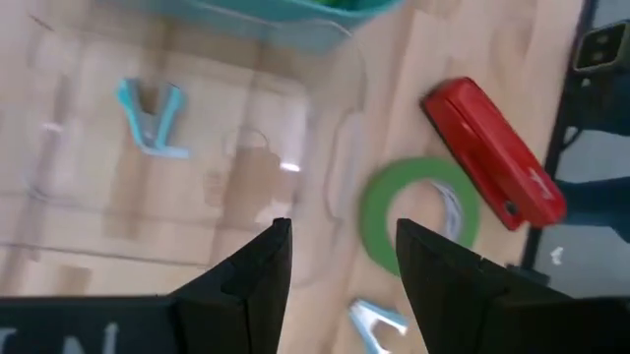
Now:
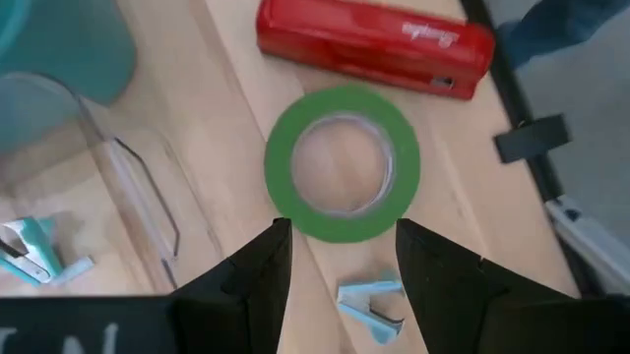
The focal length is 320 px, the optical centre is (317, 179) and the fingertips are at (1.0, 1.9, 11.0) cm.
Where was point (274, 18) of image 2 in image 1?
[458, 98]
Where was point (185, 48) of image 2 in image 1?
[374, 58]
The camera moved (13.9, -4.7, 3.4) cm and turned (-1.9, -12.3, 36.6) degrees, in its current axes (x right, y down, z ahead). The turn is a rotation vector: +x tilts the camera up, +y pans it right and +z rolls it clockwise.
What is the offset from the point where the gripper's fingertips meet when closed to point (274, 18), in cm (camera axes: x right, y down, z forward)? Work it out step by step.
In image 1: (458, 98)
Lens distortion: small
Without the rotation = (458, 98) rotated by (1.9, 12.3, -36.6) degrees = (454, -21)
Disparity in x = 454 - 274 = 180 px
Pixels from centre = 454 - 317 = 137 px
Depth = (focal length * move right - pixels from centre * move ahead) / disparity = (320 * 13.9 - 137 * 3.4) / 180 = (4448 - 465.8) / 180 = 3982.2 / 180 = 22.1 cm
Right of the camera: about -3.0 cm
Down from the camera: about -11.3 cm
From the fingertips = (right, down, depth) - fingertips = (-3.0, -11.3, 22.1) - (1.0, 1.9, 11.0) = (-4.0, -13.2, 11.1) cm
Between the fingers? no
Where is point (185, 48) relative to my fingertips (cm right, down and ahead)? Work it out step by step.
In image 1: (374, 58)
Lens distortion: small
Without the rotation = (374, 58) rotated by (1.9, 12.3, -36.6) degrees = (352, 9)
Disparity in x = 352 - 185 = 167 px
Pixels from centre = 352 - 317 = 35 px
Depth = (focal length * move right - pixels from centre * move ahead) / disparity = (320 * 13.9 - 35 * 3.4) / 167 = (4448 - 119) / 167 = 4329 / 167 = 25.9 cm
Right of the camera: about -10.8 cm
Down from the camera: about -10.8 cm
From the fingertips = (right, down, depth) - fingertips = (-10.8, -10.8, 25.9) - (1.0, 1.9, 11.0) = (-11.8, -12.7, 14.9) cm
Between the fingers? no
